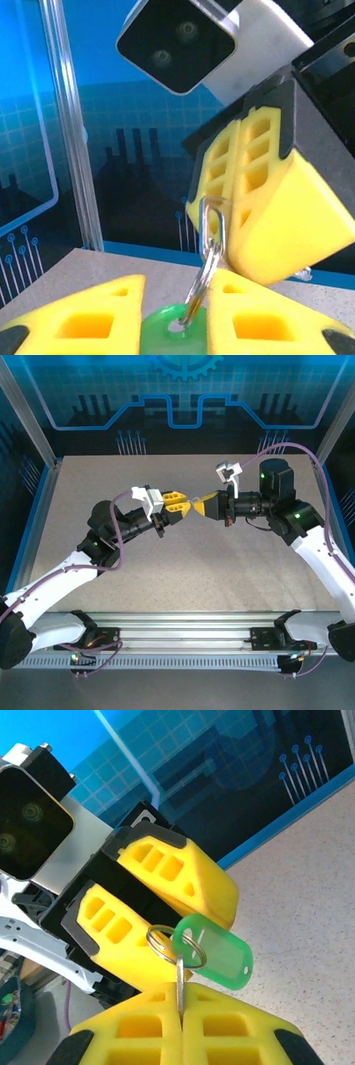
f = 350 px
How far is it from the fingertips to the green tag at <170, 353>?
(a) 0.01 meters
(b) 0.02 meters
(b) 0.02 meters
